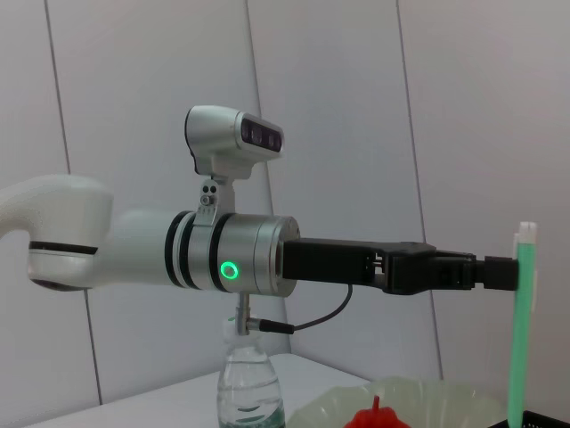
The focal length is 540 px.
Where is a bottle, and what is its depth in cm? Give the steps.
Pixel: (250, 401)
Edge pixels: (220, 373), (275, 373)
Size in pixels = 275 − 220 = 55 px
Physical size ≈ 5.0 cm
Distance = focal length × physical size ÷ size in pixels = 540 × 5.0 ÷ 55 = 49.1 cm
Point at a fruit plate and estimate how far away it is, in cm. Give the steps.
Pixel: (424, 405)
Edge pixels: (311, 402), (499, 402)
Size in pixels = 499 − 311 = 188 px
Physical size ≈ 19.7 cm
Distance = focal length × physical size ÷ size in pixels = 540 × 19.7 ÷ 188 = 56.6 cm
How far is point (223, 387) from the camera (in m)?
0.479
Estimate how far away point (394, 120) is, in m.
0.707
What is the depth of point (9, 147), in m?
0.803
